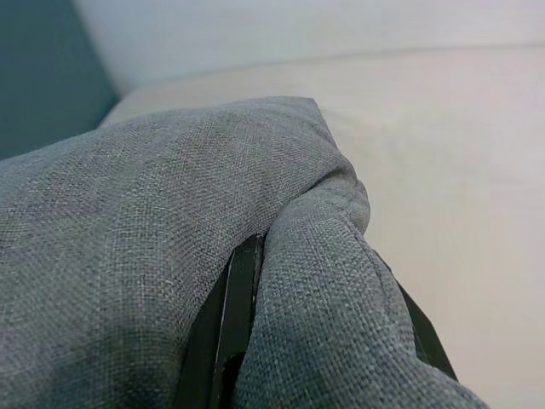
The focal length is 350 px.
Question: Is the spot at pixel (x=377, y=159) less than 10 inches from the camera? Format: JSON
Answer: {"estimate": false}

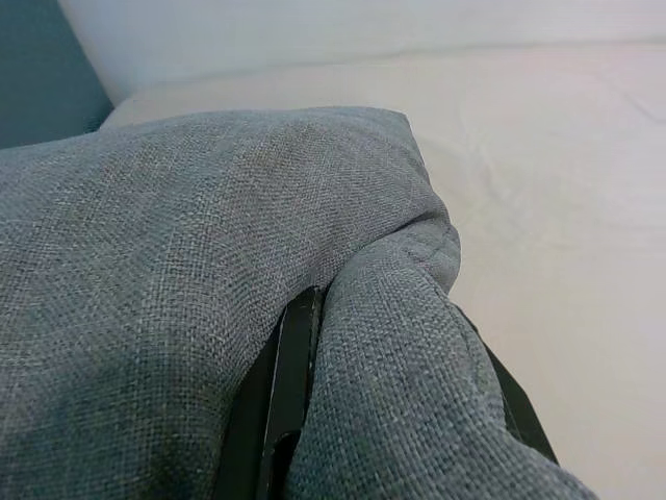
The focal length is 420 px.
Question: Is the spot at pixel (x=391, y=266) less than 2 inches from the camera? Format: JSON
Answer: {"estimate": false}

